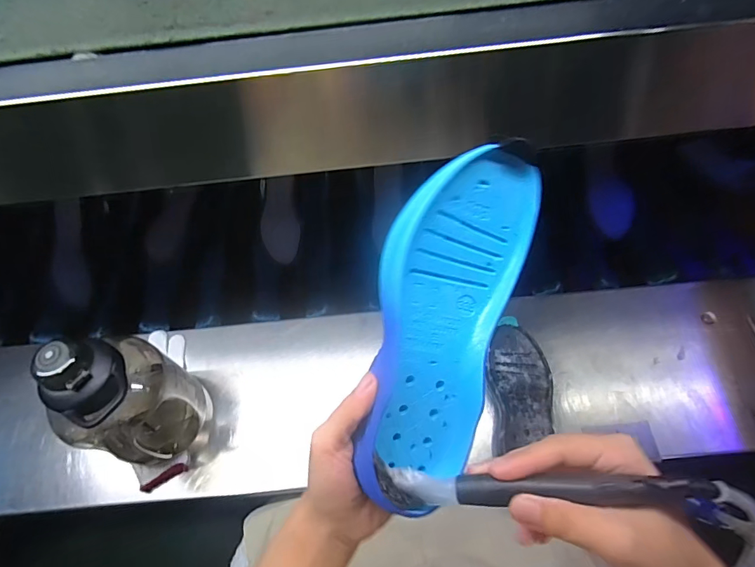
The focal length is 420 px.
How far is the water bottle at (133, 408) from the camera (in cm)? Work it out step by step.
Opposite edges: (39, 398), (211, 398)
True size across the view ≈ 19.7 cm
Apparent size = 211 - 39 = 172 px
Depth = focal length · true size / apparent size = 420 · 19.7 / 172 = 48.1 cm
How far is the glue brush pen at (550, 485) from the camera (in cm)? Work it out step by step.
Opposite edges: (385, 485), (719, 490)
True size across the view ≈ 18.0 cm
Apparent size = √((719 - 385)² + (490 - 485)²) = 334 px
Depth = focal length · true size / apparent size = 420 · 18.0 / 334 = 22.6 cm
